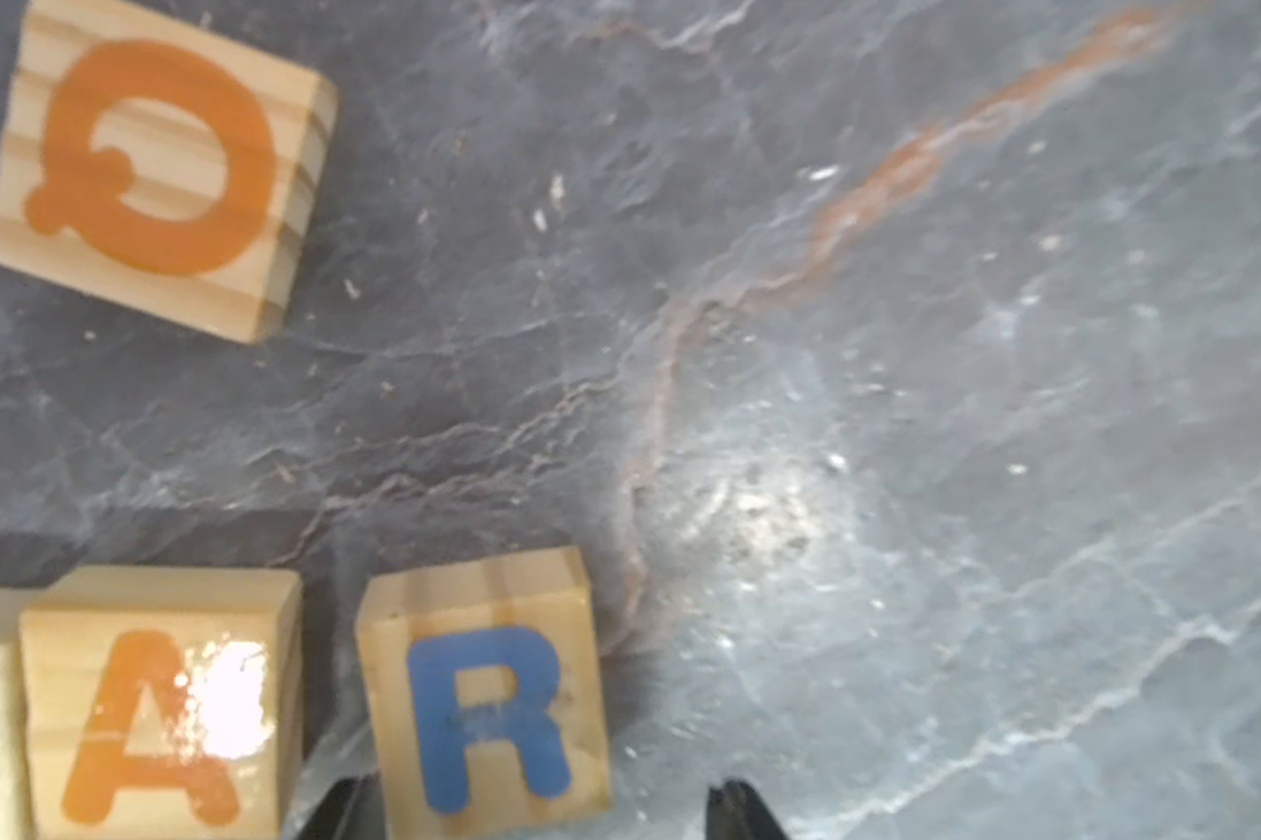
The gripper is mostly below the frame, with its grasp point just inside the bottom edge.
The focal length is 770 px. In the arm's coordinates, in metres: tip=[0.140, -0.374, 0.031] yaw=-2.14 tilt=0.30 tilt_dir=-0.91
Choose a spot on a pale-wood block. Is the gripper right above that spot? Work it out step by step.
Pale-wood block: at (161, 656)
Where the gripper would land: (532, 800)
Gap right in the image ≈ -0.045 m
Gap up in the image ≈ 0.020 m
Image right, in the arm's axes = (cos(yaw), sin(yaw)) = (cos(-2.14), sin(-2.14)) = (-0.539, -0.842)
Image up, in the arm's axes = (-sin(yaw), cos(yaw)) = (0.842, -0.539)
Move = gap right · image right + gap up · image up = -0.045 · (-0.539, -0.842) + 0.020 · (0.842, -0.539) = (0.041, 0.027) m
Goal = tip + move = (0.140, -0.374) + (0.041, 0.027) = (0.181, -0.347) m
Distance to move = √(0.041² + 0.027²) = 0.049 m
Lined up (within 0.02 m)? 0.049 ≥ 0.02, so no
